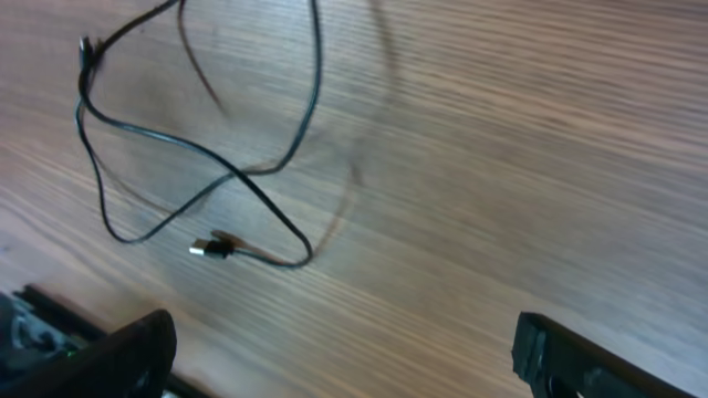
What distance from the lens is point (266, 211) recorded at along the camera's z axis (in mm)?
247

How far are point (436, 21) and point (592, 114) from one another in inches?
3.09

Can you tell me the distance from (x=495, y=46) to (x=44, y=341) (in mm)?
576

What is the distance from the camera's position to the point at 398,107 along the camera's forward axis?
0.602ft

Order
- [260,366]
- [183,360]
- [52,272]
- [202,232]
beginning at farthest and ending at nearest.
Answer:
[52,272], [183,360], [260,366], [202,232]

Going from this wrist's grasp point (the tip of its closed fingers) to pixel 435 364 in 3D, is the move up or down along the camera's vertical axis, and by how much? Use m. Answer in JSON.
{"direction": "down", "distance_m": 0.075}

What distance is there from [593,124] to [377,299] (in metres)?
0.15

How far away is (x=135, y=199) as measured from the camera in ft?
1.00

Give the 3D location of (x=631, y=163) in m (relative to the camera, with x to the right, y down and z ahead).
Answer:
(0.120, -0.015, 0.151)

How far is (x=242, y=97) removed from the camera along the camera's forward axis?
8.67 inches

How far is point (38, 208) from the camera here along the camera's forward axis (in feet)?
1.25

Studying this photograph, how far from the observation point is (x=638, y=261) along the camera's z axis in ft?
0.54

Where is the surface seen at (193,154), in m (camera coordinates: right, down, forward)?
(-0.112, -0.031, 0.256)

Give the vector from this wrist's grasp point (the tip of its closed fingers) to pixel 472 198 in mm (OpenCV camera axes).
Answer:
(63, -35, 90)

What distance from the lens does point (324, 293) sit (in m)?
0.25

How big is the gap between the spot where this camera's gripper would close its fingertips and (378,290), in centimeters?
14.1

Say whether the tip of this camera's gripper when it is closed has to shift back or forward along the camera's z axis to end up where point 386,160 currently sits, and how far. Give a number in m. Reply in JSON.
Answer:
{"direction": "forward", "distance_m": 0.102}

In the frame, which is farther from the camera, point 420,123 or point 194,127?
point 194,127

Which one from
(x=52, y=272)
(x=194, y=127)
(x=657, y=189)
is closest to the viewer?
(x=657, y=189)

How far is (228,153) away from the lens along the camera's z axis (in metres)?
0.24

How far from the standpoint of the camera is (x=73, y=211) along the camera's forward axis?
0.35 m

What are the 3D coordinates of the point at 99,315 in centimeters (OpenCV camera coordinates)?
(-29.6, 13.9, 41.8)

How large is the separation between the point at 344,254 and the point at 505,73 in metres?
0.14

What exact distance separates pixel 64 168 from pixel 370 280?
1.003ft

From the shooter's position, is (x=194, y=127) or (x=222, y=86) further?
(x=194, y=127)

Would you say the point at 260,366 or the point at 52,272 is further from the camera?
the point at 52,272

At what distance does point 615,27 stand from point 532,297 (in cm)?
13.2
